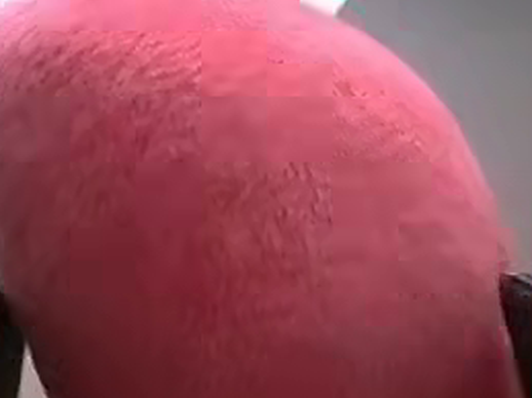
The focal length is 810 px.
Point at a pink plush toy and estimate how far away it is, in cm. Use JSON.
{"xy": [243, 284], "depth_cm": 8.1}
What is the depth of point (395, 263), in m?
0.087
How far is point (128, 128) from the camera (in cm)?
8.3
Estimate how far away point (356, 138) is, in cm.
8.7
